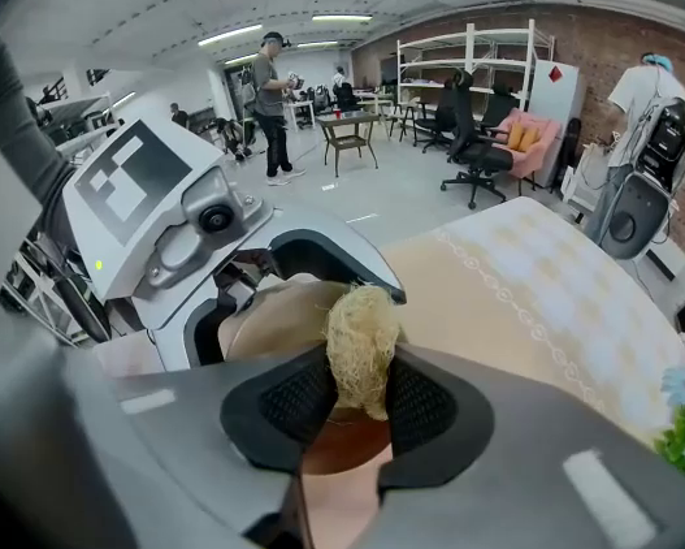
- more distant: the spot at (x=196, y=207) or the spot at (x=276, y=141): The spot at (x=276, y=141)
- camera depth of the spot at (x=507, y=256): 0.20 m
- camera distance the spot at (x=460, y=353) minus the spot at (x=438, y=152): -2.30 m
